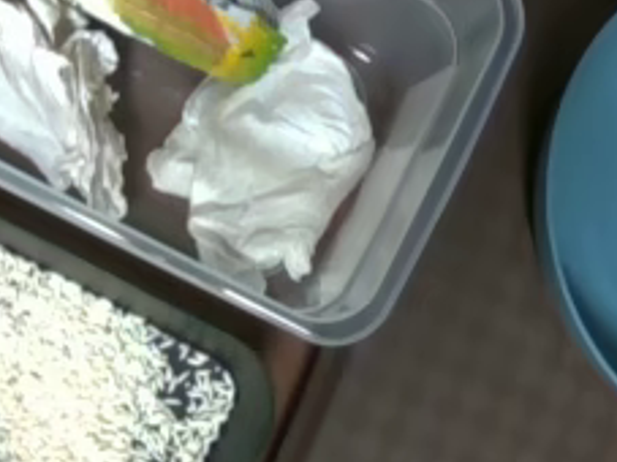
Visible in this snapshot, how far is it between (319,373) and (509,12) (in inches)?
6.19

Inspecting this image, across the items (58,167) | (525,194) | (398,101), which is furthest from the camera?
(525,194)

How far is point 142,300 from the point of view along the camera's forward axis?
340 millimetres

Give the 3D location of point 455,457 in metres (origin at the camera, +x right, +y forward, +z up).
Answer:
(0.061, 0.360, -0.094)

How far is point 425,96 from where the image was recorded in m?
0.322

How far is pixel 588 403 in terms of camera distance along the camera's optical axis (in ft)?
1.231

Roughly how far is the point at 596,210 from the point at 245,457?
18.3 centimetres

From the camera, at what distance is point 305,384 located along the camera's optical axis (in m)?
0.351

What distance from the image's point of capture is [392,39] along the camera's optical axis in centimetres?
33.1

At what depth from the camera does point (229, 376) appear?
344 mm

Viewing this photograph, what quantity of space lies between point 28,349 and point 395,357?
5.60 inches

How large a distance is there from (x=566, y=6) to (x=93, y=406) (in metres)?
0.263

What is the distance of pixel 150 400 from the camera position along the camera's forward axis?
337 mm

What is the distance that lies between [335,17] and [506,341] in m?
0.151

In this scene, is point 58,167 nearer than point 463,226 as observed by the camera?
Yes

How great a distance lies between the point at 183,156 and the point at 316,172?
0.166 ft

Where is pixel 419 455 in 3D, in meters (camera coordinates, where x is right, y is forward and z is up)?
(0.046, 0.357, -0.092)

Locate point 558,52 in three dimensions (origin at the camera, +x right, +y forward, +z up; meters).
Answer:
(0.111, 0.389, 0.078)

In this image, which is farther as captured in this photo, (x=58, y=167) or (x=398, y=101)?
(x=398, y=101)

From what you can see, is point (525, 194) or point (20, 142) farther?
point (525, 194)

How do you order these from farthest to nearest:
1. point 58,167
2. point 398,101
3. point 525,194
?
point 525,194 > point 398,101 > point 58,167

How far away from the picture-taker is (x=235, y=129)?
328 mm

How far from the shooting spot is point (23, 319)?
1.080 ft
